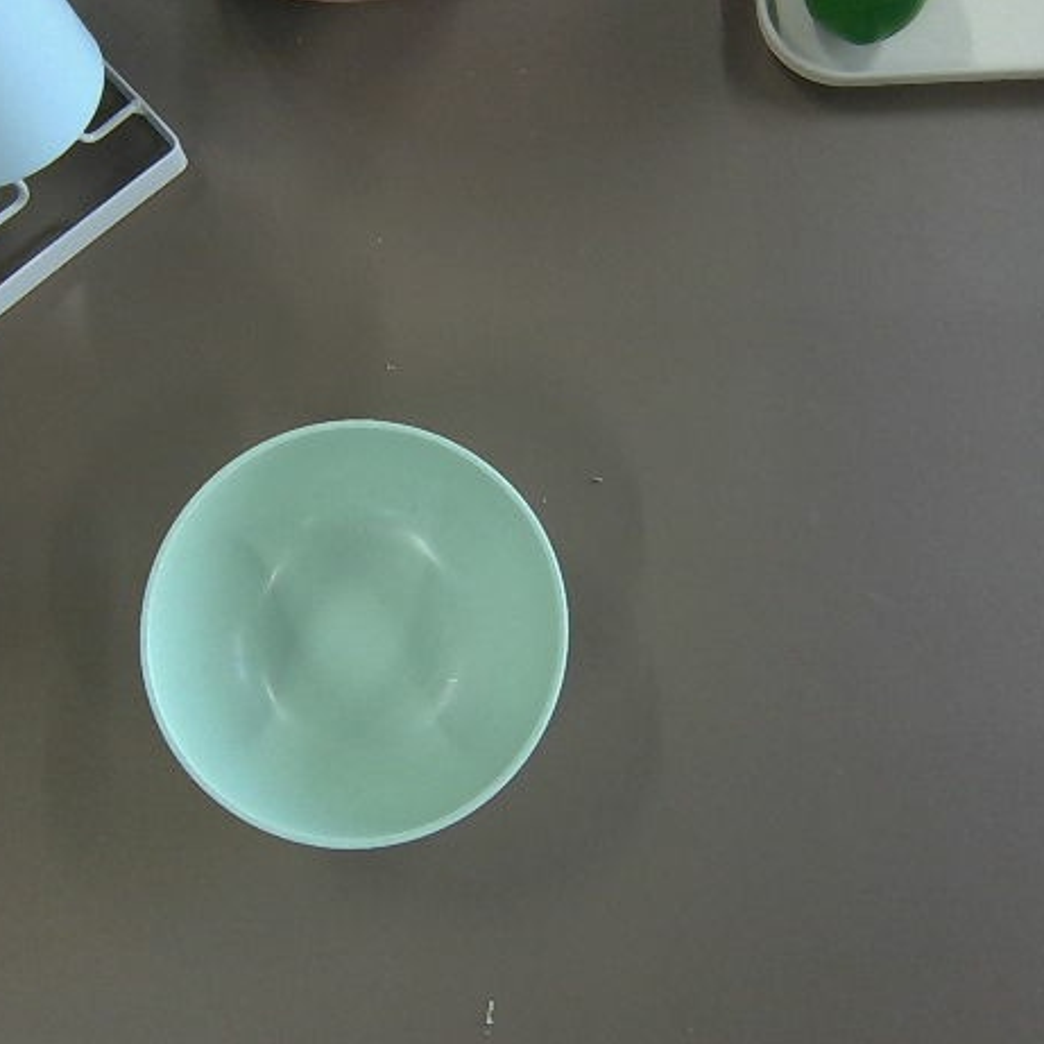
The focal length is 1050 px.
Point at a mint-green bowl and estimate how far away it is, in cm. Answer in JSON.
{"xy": [356, 598], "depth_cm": 38.8}
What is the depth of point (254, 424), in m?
0.402
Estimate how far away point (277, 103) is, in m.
0.427
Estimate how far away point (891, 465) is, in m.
0.407
